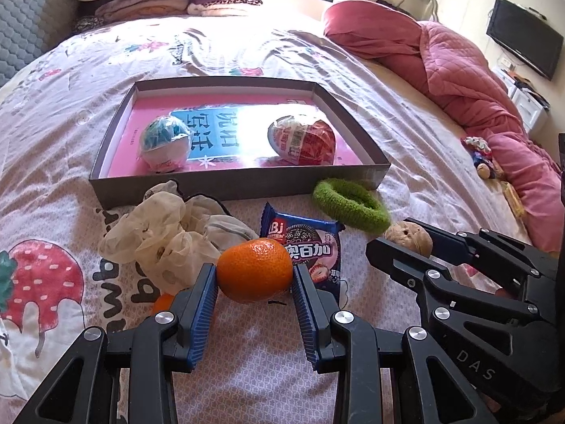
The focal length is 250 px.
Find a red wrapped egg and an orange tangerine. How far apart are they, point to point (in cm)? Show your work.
Red wrapped egg: pixel (303, 142), depth ≈ 23.3 cm
Orange tangerine: pixel (255, 270), depth ≈ 10.5 cm
Difference in the image plane ≈ 10.1 cm
Depth difference = 23.3 − 10.5 = 12.8 cm
Straight-line distance = √(difference in the image plane² + depth difference²) = √(10.1² + 12.8²) = 16.3 cm
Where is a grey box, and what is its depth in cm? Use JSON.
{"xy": [245, 182], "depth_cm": 21.4}
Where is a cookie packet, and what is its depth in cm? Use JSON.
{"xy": [309, 240], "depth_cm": 17.5}
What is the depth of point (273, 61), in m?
0.498
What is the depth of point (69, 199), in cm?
19.8
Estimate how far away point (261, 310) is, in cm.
16.5
